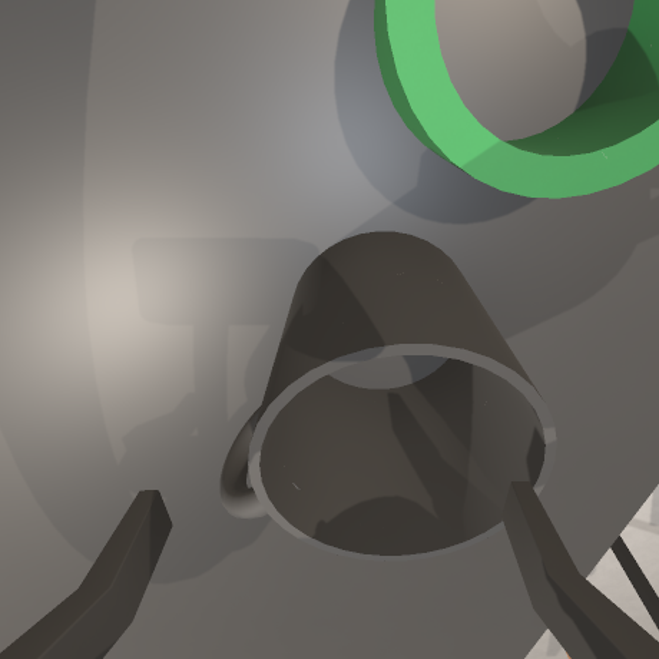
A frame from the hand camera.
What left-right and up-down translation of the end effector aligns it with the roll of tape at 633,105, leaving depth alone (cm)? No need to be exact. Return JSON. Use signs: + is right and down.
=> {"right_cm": 9, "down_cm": -9}
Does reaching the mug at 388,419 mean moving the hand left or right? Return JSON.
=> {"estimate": "right"}
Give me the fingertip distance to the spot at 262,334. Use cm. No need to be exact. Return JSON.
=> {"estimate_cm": 10}
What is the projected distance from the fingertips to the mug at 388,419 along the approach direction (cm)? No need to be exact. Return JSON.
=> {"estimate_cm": 7}
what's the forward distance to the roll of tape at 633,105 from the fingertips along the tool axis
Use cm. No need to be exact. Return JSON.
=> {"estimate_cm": 7}
